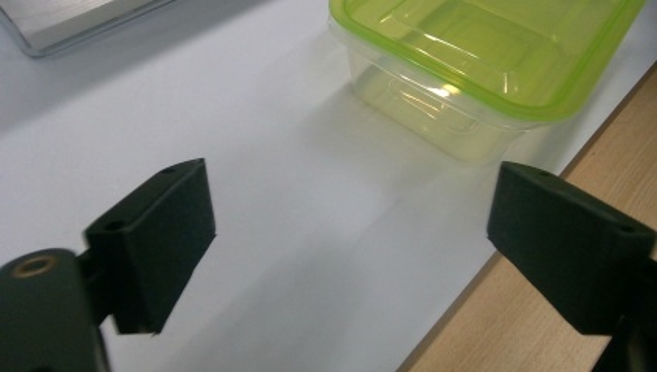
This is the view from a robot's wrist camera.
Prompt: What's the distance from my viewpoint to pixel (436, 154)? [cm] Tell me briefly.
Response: Depth: 17.4 centimeters.

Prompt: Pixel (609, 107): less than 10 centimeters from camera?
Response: no

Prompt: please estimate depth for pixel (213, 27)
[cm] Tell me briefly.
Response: Looks like 21.6 centimeters.

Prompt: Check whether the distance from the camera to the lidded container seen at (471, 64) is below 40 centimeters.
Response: yes

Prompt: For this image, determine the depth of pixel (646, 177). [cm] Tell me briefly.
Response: 18.2 centimeters.

